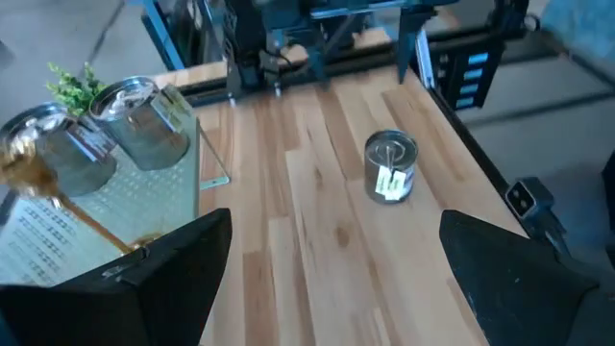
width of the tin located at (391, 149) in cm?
6.9 centimetres.
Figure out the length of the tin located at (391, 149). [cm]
11.2 centimetres.
